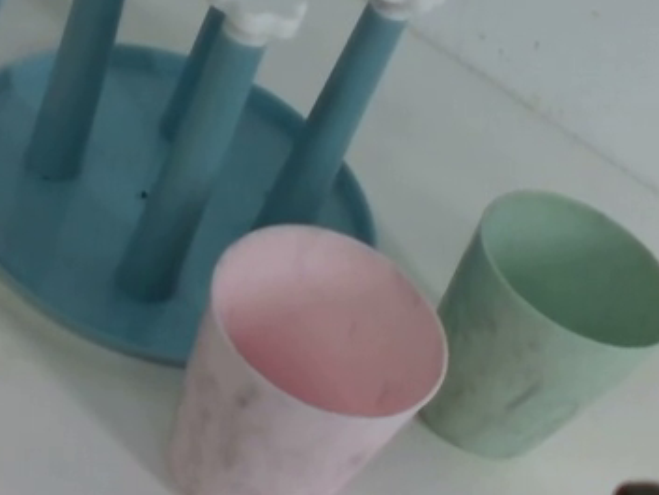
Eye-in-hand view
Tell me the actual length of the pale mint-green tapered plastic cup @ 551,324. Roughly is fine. About 0.10 meters
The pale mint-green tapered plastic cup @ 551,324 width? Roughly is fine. About 0.07 meters
